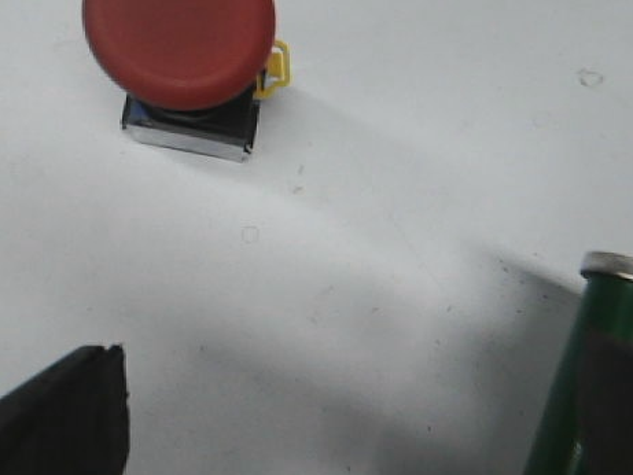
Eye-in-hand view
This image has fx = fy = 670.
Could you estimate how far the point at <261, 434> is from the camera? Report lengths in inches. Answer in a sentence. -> In this image, the depth of the point at <261, 434> is roughly 8.0 inches.
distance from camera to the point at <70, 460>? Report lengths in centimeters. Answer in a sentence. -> The distance from the camera to the point at <70, 460> is 8.9 centimeters.
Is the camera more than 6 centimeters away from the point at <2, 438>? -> Yes
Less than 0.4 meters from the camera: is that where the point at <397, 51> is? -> Yes
